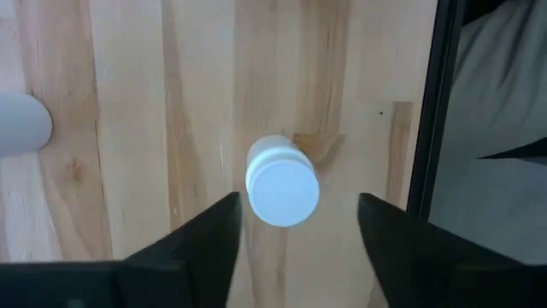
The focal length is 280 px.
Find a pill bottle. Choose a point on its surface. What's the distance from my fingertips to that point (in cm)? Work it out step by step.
Where the fingertips would meet: at (301, 204), depth ≈ 11.0 cm
Pill bottle: at (282, 181), depth ≈ 13.5 cm
Forward = object depth - fingertip depth = 13.5 - 11.0 = 2.5 cm
Right of the fingertips ≈ -0.7 cm
Down from the fingertips ≈ -0.7 cm
Straight-line distance = √(forward² + right² + down²) = √(2.5² + (-0.7)² + (-0.7)²) = 2.7 cm
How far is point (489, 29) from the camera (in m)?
0.429
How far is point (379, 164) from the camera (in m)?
0.215
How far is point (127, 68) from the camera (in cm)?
17.8
